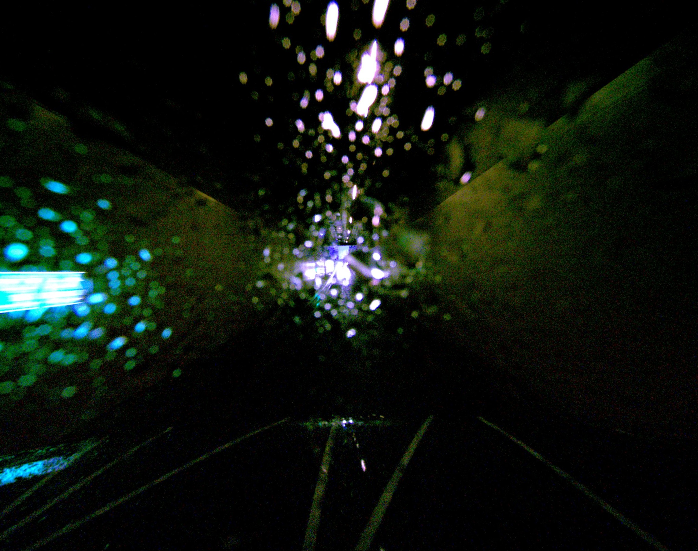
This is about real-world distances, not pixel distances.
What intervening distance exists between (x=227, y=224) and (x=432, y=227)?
4.90 meters

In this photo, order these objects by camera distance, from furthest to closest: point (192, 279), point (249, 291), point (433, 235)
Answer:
point (249, 291) → point (433, 235) → point (192, 279)

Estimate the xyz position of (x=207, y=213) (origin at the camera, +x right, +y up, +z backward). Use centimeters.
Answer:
(-274, 120, -528)

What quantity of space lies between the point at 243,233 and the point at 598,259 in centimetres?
678

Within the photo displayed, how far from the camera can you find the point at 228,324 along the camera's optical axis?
6187mm

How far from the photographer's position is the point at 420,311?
320 inches

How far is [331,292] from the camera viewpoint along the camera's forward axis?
1906 centimetres

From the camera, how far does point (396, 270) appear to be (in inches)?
475

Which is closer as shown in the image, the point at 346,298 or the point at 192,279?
the point at 192,279

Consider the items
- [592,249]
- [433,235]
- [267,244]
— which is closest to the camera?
[592,249]

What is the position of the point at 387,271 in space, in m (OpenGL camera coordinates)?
(2.00, 0.22, -14.40)

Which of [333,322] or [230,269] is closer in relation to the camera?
[230,269]

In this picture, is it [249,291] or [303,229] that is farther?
[303,229]

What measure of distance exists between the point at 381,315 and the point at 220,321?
229 inches

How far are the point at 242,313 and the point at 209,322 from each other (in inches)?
71.1

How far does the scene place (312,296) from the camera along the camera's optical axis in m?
16.6

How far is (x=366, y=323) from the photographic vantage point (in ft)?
28.7

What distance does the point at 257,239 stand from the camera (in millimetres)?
8273

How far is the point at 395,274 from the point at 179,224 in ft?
30.0

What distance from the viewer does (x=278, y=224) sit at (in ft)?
37.1

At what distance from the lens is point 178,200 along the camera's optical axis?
437 centimetres

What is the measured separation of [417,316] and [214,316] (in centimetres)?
564

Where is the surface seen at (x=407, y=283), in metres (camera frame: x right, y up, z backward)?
(2.06, -0.27, -9.90)
